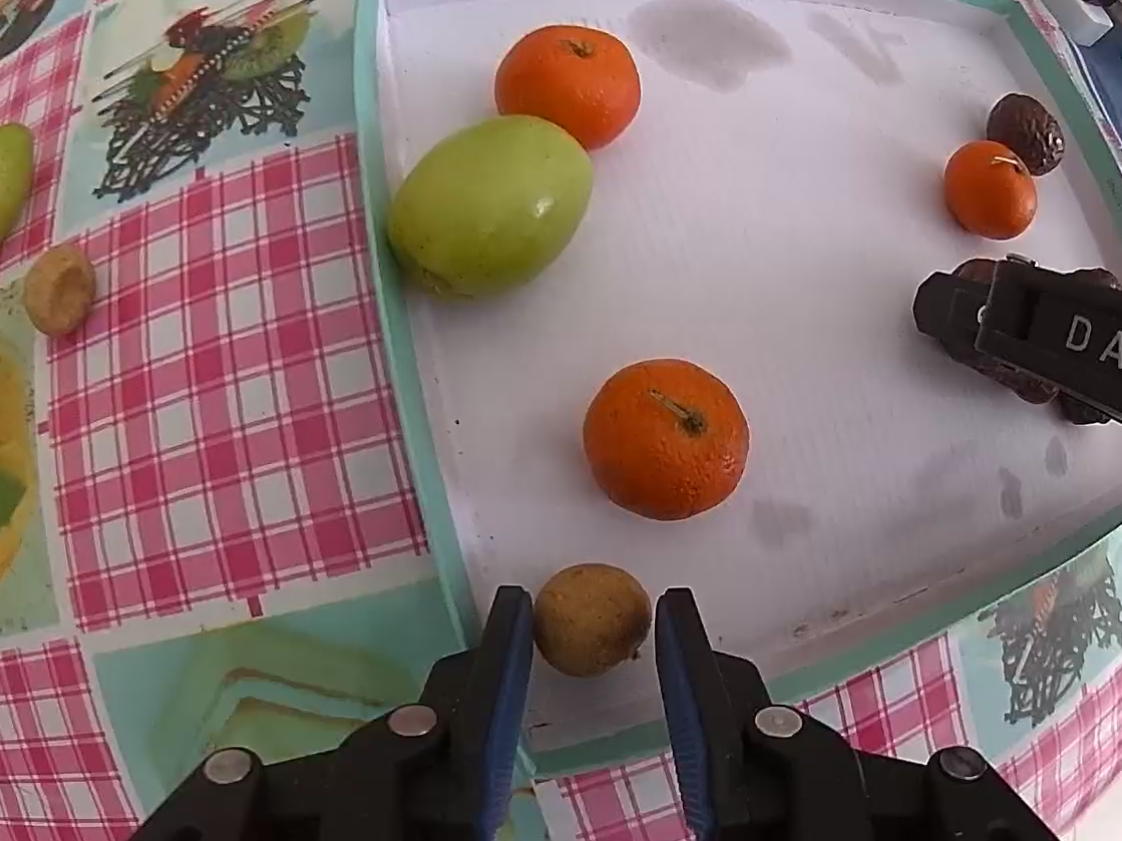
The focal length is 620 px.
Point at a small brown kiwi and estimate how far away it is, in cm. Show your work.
Pixel: (590, 611)
Endpoints: (592, 563), (592, 676)
Span in the image = 676 − 563 = 113 px
Physical span ≈ 2.4 cm
Depth = focal length × physical span ÷ span in the image = 620 × 2.4 ÷ 113 = 13.2 cm
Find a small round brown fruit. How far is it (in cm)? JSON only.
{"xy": [1019, 122], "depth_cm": 16.8}
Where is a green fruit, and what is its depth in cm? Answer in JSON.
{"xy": [495, 199], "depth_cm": 12.0}
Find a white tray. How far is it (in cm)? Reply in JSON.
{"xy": [763, 232], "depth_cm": 16.7}
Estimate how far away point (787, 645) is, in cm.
15.1
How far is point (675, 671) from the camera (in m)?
0.096
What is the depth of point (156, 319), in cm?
14.1
